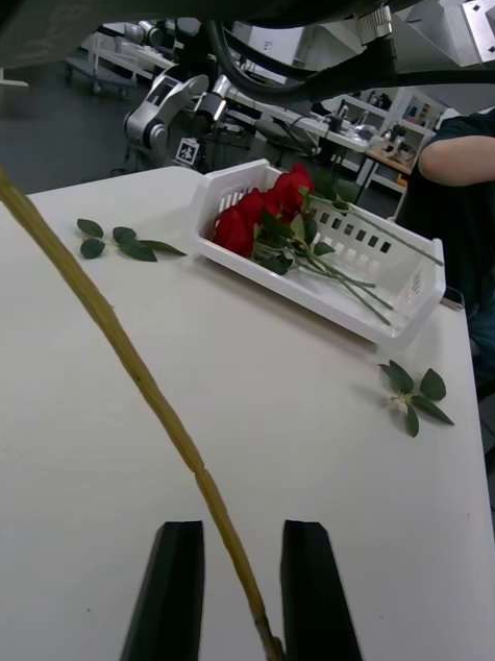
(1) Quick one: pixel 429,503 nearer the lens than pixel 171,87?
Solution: Yes.
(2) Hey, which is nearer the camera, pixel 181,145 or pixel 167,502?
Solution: pixel 167,502
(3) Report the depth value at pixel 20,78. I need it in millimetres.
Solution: 4071
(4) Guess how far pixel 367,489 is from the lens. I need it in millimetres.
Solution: 383
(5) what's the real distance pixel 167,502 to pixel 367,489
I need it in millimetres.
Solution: 189
